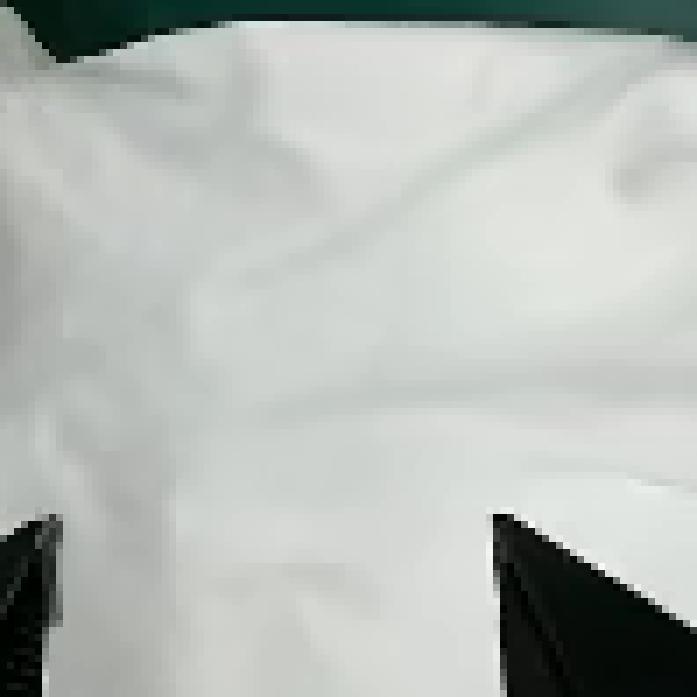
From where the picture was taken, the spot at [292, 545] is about 43.7cm away.
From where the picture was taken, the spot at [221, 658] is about 43.3cm away.
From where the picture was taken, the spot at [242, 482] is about 44.4cm away.
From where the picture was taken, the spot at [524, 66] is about 41.6cm away.
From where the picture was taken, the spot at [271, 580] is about 43.7cm away.
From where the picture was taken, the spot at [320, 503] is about 43.6cm away.
